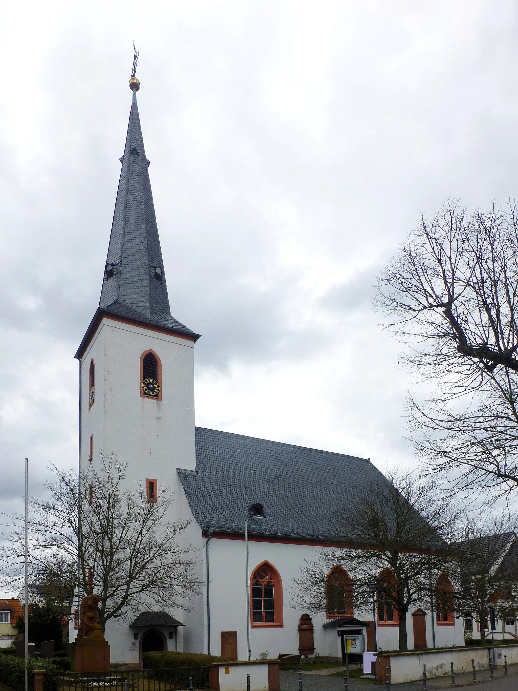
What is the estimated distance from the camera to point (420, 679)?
22.1m

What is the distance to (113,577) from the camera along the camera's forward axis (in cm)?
2405

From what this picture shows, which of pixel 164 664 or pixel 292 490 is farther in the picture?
pixel 292 490

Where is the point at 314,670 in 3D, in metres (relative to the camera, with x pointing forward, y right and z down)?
(26.06, 2.15, 12.64)

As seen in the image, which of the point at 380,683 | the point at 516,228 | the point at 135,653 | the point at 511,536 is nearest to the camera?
the point at 516,228

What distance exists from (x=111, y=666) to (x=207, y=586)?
4.47 metres

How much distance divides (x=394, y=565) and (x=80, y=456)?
617 inches

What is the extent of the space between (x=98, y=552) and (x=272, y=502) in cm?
1063

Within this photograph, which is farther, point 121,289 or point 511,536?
point 511,536

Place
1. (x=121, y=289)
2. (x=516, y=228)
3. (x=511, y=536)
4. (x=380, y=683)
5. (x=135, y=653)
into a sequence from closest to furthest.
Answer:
(x=516, y=228) < (x=380, y=683) < (x=135, y=653) < (x=121, y=289) < (x=511, y=536)

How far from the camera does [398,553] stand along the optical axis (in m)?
26.8

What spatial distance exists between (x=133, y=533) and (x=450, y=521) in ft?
43.3

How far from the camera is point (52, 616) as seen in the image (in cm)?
2456

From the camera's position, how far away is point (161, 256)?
115ft

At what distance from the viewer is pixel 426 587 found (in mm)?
25672

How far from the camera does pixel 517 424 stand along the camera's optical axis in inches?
466

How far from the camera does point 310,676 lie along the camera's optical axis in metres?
23.5

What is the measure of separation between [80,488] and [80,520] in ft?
13.8

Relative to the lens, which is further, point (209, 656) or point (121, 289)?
point (121, 289)

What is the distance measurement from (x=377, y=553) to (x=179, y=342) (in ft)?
43.0

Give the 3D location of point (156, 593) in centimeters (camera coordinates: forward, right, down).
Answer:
(2433, -371, 900)

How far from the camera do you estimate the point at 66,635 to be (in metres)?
41.2

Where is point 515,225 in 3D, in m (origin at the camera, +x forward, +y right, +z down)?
(13.07, 5.01, -2.35)
